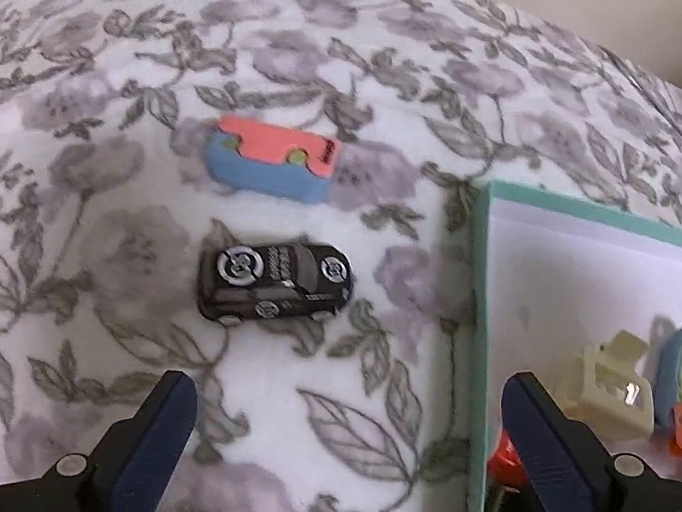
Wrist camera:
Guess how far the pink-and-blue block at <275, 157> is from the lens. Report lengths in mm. About 223 mm.
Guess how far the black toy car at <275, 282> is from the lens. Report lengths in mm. About 184 mm.
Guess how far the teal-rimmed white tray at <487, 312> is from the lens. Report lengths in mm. About 185 mm.
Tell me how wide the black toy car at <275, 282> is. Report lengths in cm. 3.5 cm
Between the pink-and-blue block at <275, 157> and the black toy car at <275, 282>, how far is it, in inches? It's about 3.0 in.
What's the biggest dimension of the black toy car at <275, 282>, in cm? Looks like 7.2 cm.
